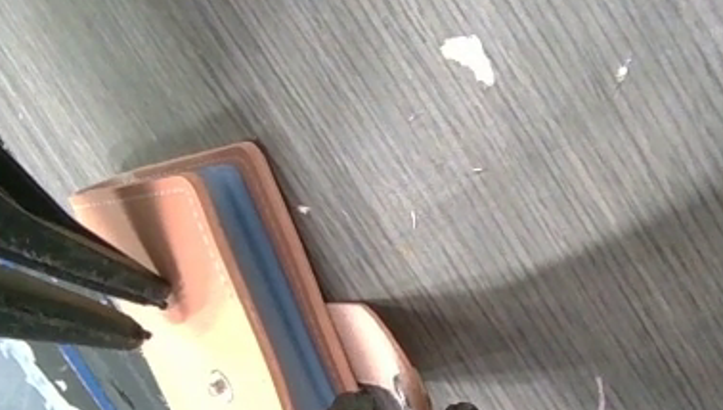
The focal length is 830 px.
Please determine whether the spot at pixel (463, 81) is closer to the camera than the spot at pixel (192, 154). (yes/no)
Yes.

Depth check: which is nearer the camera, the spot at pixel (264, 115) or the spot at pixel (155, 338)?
The spot at pixel (264, 115).

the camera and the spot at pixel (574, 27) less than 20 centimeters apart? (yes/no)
Yes.

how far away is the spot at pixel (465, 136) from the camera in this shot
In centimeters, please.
14.3 centimeters.

